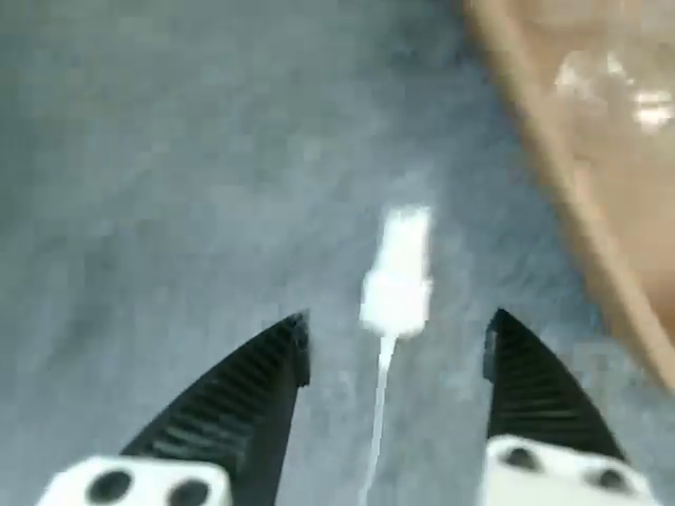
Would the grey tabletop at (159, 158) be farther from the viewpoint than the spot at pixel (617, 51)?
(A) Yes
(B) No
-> A
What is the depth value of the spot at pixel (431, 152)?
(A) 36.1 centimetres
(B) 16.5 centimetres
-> B
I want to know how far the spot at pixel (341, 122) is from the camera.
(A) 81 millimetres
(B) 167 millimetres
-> B
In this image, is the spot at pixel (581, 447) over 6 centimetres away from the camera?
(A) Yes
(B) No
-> A
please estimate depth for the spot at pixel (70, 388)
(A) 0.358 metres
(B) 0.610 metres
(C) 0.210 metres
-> C
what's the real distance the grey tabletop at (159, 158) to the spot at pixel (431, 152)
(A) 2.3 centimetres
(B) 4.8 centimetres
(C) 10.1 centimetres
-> C
